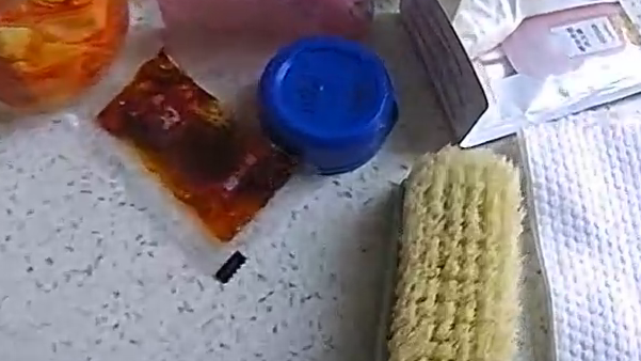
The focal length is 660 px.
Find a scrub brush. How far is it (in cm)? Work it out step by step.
Position in the image: (448, 316)
Opposite edges: (384, 343), (514, 353)
Apparent size = √((514 - 384)² + (353 - 343)²) = 130 px
True size ≈ 3.6 cm
Distance = focal length × true size / apparent size = 660 × 3.6 / 130 = 18.3 cm
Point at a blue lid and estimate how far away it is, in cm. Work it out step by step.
Position in the image: (325, 103)
Opposite edges: (274, 55), (383, 145)
Apparent size = √((383 - 274)² + (145 - 55)²) = 141 px
True size ≈ 4.6 cm
Distance = focal length × true size / apparent size = 660 × 4.6 / 141 = 21.5 cm
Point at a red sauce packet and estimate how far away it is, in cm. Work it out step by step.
Position in the image: (193, 145)
Opposite edges: (159, 182), (226, 110)
Apparent size = √((226 - 159)² + (182 - 110)²) = 98 px
True size ≈ 3.2 cm
Distance = focal length × true size / apparent size = 660 × 3.2 / 98 = 21.6 cm
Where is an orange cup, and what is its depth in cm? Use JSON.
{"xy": [33, 12], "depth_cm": 17.7}
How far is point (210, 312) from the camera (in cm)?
19.5
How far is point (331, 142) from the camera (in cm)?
19.8
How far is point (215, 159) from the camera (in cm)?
20.8
